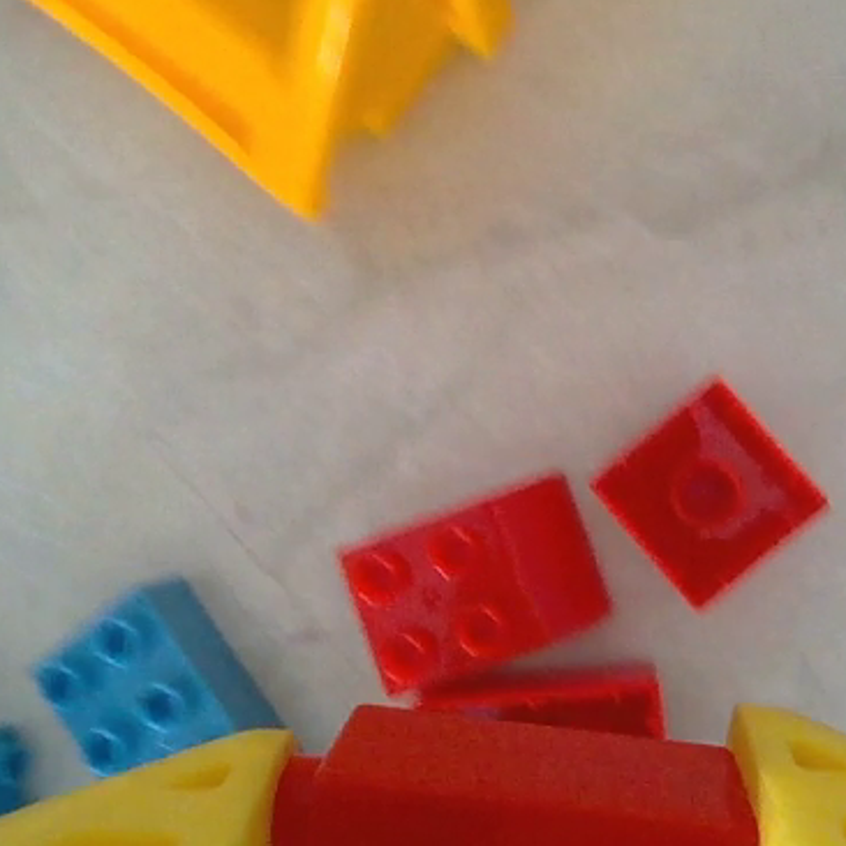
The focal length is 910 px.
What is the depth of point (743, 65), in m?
0.193
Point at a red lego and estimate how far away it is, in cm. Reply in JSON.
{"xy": [706, 493], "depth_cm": 16.8}
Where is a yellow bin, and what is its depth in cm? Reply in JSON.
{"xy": [283, 3], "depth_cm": 16.2}
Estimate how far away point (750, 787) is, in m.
0.076
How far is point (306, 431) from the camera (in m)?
0.205
